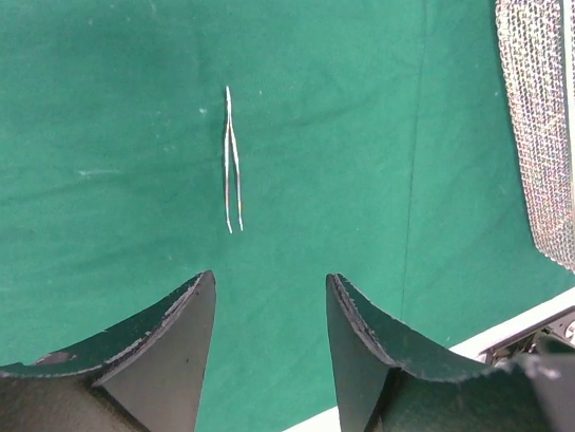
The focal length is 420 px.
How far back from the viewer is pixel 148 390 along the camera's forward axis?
7.8cm

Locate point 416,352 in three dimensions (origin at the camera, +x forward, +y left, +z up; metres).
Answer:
(0.078, -0.024, -0.026)

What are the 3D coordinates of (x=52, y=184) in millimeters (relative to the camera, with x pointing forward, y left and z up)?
(239, 136, 18)

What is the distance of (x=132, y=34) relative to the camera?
0.23 meters

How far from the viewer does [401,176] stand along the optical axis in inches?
14.21

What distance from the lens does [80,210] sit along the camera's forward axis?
0.822ft

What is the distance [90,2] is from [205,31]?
0.06m

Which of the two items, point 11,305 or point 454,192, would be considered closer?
point 11,305

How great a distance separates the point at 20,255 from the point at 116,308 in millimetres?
70

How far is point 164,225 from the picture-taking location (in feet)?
0.91

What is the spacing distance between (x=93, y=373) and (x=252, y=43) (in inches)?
9.56

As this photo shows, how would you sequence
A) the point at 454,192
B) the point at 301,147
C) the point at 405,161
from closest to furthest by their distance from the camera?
the point at 301,147, the point at 405,161, the point at 454,192

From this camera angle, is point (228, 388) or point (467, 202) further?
point (467, 202)

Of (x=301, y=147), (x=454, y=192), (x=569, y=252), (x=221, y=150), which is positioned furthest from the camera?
(x=569, y=252)

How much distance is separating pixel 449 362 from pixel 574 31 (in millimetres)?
451

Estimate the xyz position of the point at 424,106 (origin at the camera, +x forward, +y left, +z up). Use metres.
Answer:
(0.345, -0.113, 0.090)

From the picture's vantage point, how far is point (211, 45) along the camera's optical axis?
0.831ft

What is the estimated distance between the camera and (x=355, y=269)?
37.5 centimetres

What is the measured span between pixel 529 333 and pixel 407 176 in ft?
1.24

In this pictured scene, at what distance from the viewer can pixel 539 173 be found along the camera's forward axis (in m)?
0.40

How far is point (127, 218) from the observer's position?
26.5 cm

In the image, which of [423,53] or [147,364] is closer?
[147,364]

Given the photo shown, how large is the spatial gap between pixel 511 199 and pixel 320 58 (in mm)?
283
